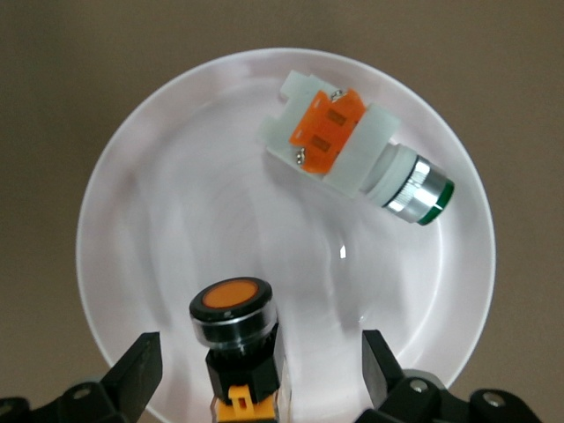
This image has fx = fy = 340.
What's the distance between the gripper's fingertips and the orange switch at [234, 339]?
Approx. 1.5 inches

